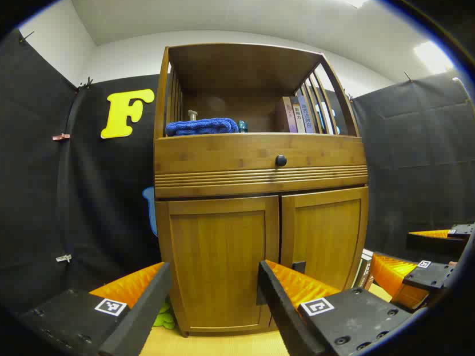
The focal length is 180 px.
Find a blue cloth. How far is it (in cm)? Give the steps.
Pixel: (216, 125)
Edges: (165, 128), (237, 124)
Apparent span = √((237 − 165)² + (128 − 124)²) = 72 px
Real span ≈ 19.0 cm
Depth = focal length × real span / apparent span = 180 × 19.0 / 72 = 47.5 cm
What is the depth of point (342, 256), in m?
0.376
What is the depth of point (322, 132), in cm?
61.2
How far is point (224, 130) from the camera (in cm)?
44.8
